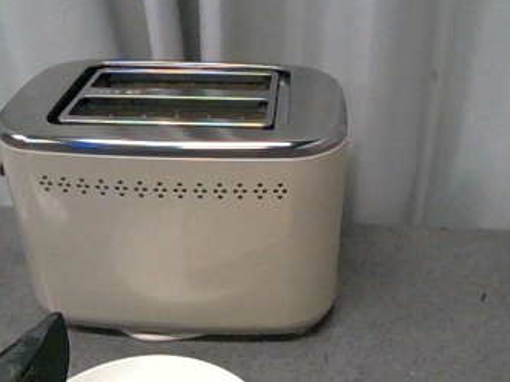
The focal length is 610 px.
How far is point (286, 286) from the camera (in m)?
0.455
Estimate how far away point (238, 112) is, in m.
0.433
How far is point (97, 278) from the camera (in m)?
0.461
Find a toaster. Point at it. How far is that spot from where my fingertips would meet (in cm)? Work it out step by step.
Where the fingertips would meet: pixel (305, 330), depth ≈ 10.0 cm
Toaster: pixel (180, 186), depth ≈ 40.9 cm
Ahead = object depth - fingertip depth = 40.9 - 10.0 = 30.9 cm
Right of the fingertips ≈ -5.9 cm
Down from the fingertips ≈ -2.7 cm
Total distance = √(ahead² + right² + down²) = √(30.9² + (-5.9)² + (-2.7)²) = 31.6 cm
